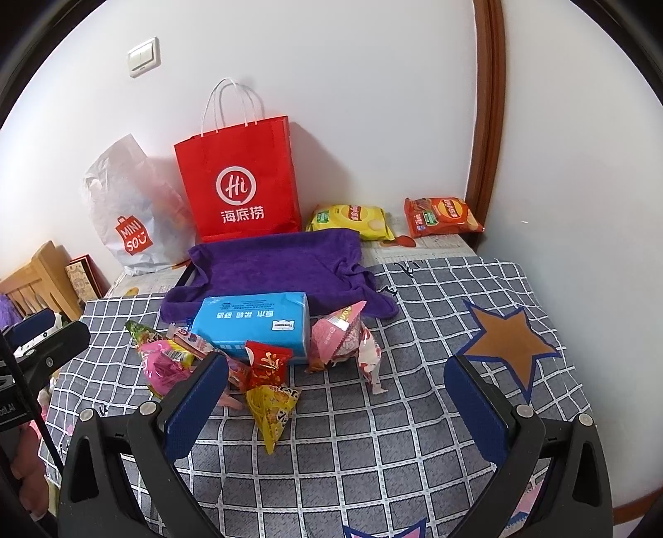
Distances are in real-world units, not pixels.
The Euclidean distance from the point at (208, 304) to the point at (252, 443) measures 195 mm.
The distance between the camera and the point at (252, 443) comes out to 222 mm.
Measured from the camera, the point at (198, 170) is 419 mm away.
